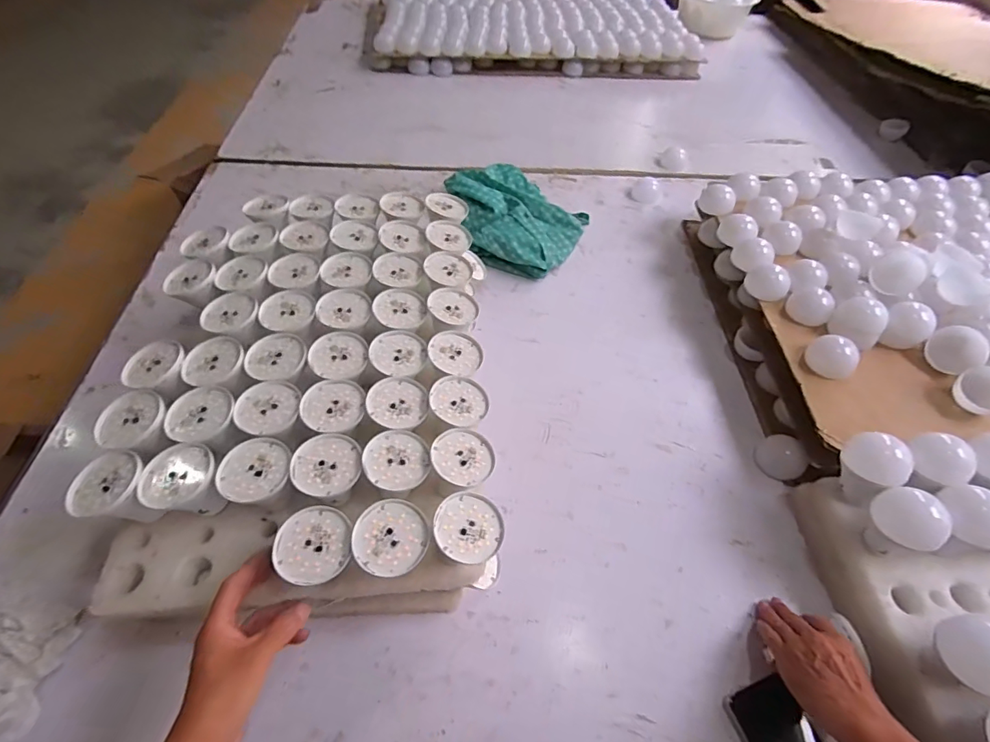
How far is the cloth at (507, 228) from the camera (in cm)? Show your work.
Edges: (445, 180), (566, 259)
Actual size ≈ 29.7 cm
Apparent size = √((566 − 445)² + (259 − 180)²) = 145 px
Focal length ≈ 470 px
Depth = focal length × actual size ÷ apparent size = 470 × 29.7 ÷ 145 = 96.3 cm
